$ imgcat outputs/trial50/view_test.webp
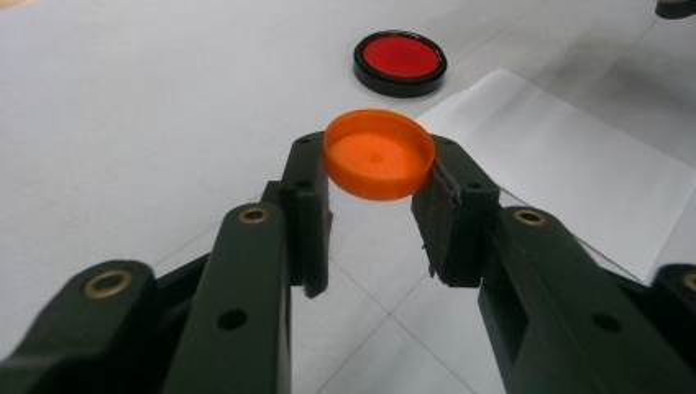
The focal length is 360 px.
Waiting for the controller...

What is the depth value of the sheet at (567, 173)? around 21.7 cm
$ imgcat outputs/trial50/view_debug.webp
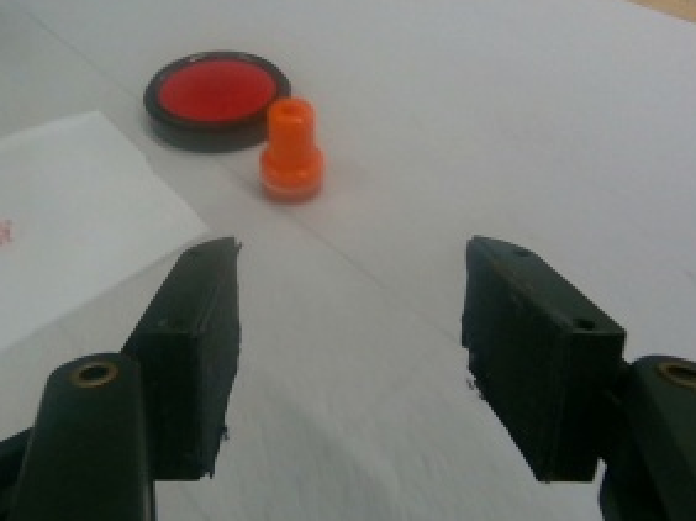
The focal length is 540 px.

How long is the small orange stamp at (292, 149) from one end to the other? around 4.0 cm
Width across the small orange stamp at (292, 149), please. around 2.1 cm
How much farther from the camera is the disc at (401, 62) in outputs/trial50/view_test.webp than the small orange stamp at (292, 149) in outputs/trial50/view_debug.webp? 5.3 cm
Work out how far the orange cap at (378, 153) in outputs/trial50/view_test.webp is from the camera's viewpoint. around 10.9 cm
